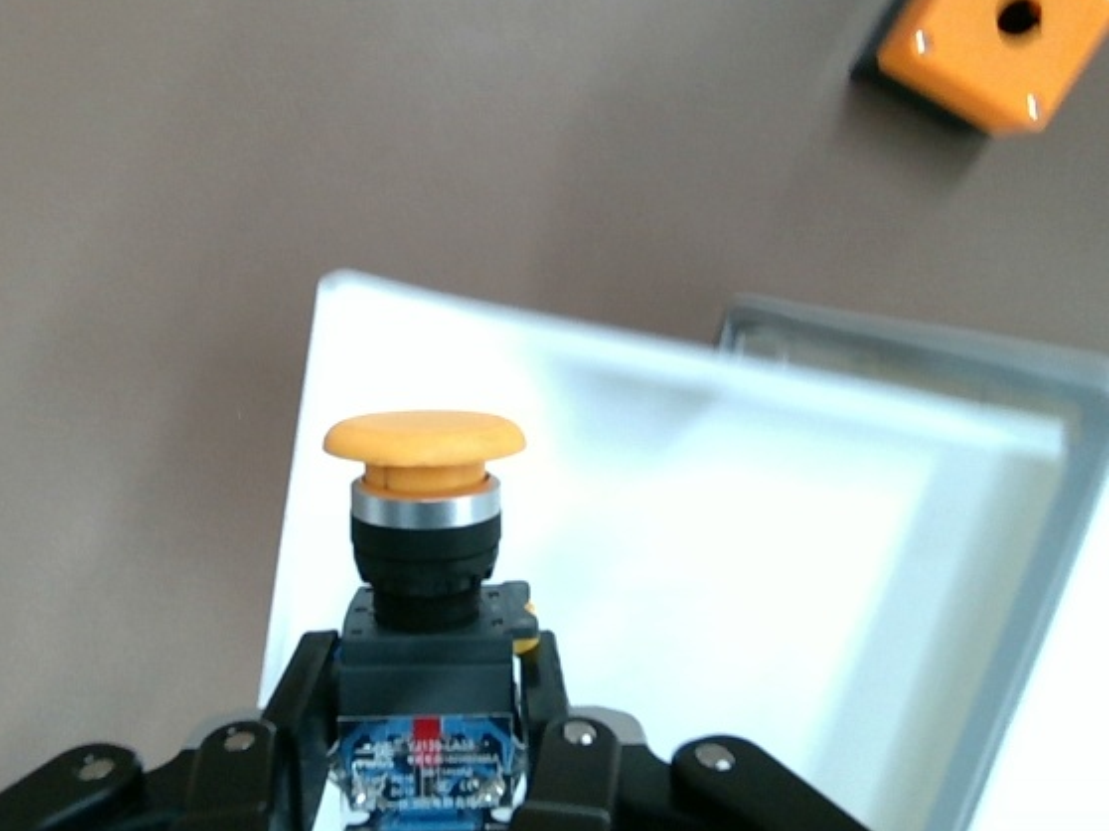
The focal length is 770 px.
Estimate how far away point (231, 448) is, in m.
0.479
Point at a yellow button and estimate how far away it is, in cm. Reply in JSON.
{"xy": [996, 34], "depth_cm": 35.9}
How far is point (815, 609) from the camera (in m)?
0.267
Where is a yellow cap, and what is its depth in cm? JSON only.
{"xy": [418, 452], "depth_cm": 14.4}
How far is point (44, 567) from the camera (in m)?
0.500
